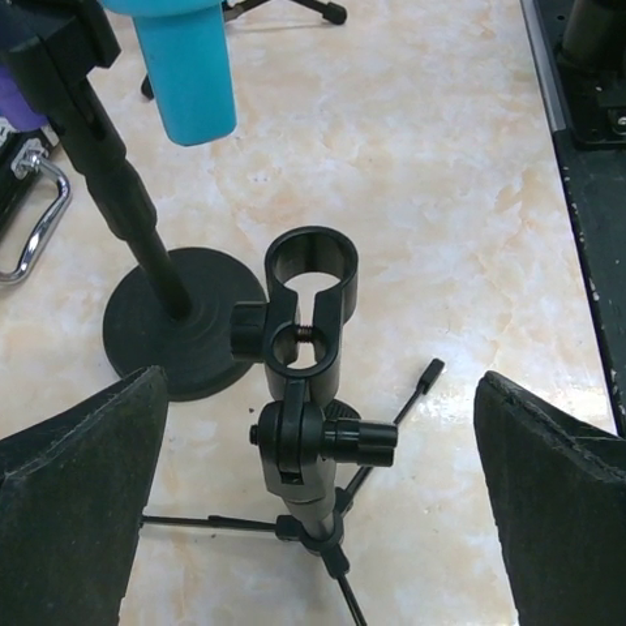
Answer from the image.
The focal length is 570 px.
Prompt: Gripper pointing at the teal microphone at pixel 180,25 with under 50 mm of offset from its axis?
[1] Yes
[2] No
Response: [2]

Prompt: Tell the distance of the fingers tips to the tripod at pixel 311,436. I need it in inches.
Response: 0.6 in

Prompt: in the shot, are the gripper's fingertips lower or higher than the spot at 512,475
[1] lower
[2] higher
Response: [2]

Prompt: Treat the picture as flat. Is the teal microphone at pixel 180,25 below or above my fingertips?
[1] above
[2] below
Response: [1]

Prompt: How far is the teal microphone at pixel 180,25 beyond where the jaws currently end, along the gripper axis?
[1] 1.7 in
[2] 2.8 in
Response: [1]

